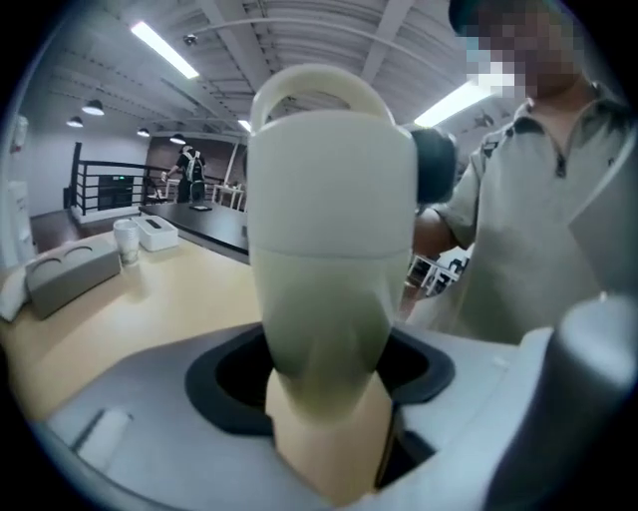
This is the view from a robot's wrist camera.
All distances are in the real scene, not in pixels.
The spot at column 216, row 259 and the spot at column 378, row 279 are 22.0 inches apart.
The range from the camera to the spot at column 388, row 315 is 2.7 inches.
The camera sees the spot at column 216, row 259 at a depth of 18.3 inches.
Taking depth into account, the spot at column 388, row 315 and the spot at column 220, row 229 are 35.4 inches apart.
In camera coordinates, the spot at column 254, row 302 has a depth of 14.1 inches.
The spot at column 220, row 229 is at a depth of 29.1 inches.
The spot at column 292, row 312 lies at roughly 2.5 inches from the camera.
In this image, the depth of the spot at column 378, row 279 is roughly 2.3 inches.
